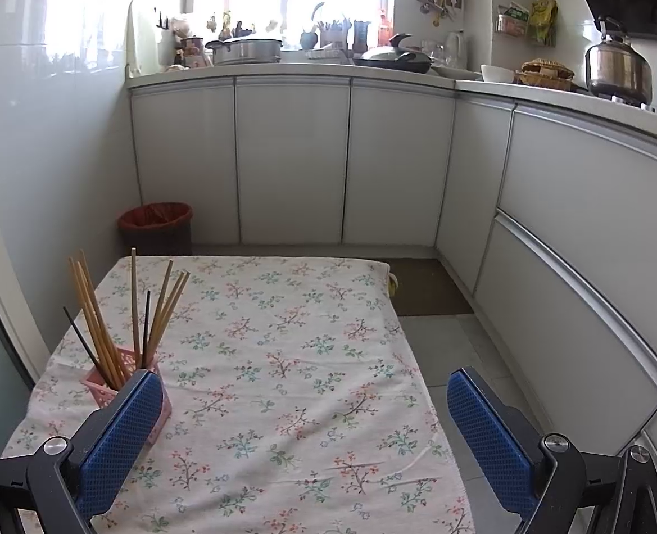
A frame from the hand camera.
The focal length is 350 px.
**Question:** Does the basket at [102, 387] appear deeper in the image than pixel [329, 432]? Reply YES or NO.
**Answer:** NO

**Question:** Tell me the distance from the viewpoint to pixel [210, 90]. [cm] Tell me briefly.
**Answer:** Somewhere near 103.6 centimetres.

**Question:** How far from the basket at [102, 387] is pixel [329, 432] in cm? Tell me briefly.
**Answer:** Looks like 28.3 centimetres.

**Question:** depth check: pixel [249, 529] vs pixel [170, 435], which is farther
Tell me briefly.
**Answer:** That's pixel [170, 435].

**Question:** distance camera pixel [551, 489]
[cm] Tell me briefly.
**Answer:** Depth: 5.3 centimetres.

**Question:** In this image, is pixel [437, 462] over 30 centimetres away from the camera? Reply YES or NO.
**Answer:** YES

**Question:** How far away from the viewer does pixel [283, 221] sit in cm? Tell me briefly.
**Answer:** About 131.2 centimetres.

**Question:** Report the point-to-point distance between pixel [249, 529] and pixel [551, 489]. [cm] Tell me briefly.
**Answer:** approx 34.5 centimetres

